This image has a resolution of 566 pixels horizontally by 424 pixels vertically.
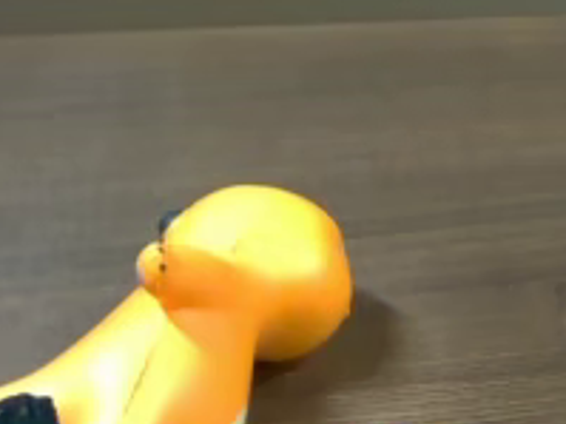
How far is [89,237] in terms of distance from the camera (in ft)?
1.471

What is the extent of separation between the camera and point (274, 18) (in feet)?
2.068

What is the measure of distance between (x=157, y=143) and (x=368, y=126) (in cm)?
10.9

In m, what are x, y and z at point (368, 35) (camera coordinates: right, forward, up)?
(0.055, 0.601, 0.115)

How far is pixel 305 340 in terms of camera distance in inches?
13.56

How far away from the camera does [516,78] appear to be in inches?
21.02

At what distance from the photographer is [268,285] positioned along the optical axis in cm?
32.7

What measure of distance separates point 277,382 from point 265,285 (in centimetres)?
4.8

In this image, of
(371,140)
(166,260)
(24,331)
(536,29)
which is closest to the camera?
(166,260)

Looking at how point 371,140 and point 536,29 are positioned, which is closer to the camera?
point 371,140

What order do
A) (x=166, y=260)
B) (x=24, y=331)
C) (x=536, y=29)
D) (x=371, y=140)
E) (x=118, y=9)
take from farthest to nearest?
1. (x=118, y=9)
2. (x=536, y=29)
3. (x=371, y=140)
4. (x=24, y=331)
5. (x=166, y=260)

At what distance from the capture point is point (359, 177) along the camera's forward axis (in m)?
0.463

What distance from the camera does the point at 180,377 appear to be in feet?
0.932

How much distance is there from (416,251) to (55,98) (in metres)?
0.255

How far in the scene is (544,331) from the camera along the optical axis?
357 mm

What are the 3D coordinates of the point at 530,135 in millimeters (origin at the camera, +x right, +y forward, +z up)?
(131, 480, 40)

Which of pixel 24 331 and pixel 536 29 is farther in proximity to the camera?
pixel 536 29

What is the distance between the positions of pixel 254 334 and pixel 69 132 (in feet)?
0.816

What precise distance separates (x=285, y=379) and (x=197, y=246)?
0.082m

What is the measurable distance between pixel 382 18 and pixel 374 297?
287 mm

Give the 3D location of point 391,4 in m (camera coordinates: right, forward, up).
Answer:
(0.072, 0.617, 0.140)

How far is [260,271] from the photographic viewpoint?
1.071 ft

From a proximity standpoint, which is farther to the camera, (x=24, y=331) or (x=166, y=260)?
(x=24, y=331)
